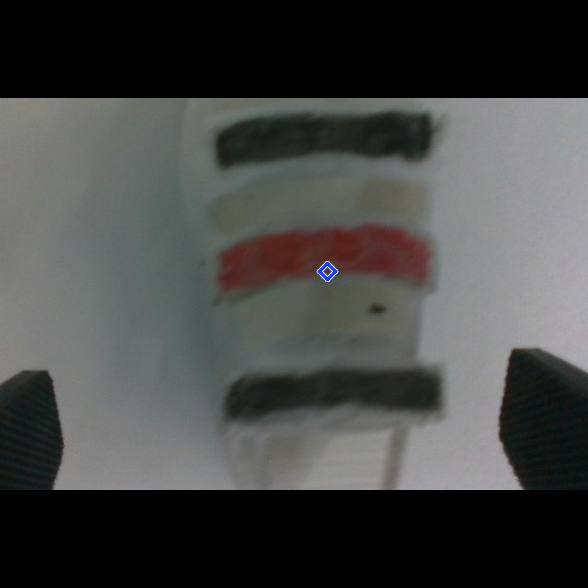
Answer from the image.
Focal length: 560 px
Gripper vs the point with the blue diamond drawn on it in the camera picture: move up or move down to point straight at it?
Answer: up
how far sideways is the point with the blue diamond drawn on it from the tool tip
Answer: right by 8 millimeters
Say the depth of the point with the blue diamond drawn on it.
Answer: about 102 millimeters
